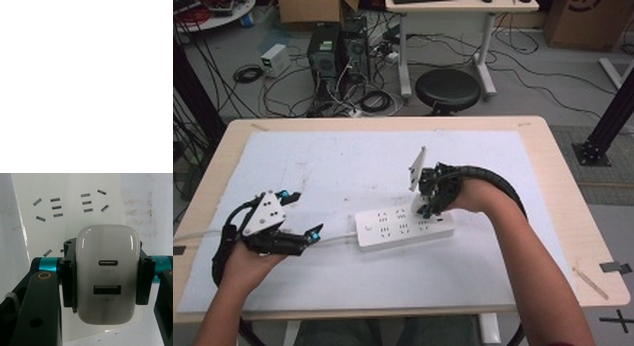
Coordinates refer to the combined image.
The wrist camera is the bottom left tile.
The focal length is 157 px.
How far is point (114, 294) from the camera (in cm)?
9.1
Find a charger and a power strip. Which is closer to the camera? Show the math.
Charger: pixel (107, 277), depth ≈ 8.9 cm
Power strip: pixel (68, 213), depth ≈ 12.9 cm
Comparison: 8.9 < 12.9
Closer: charger
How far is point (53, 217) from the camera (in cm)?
12.8
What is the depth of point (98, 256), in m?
0.087
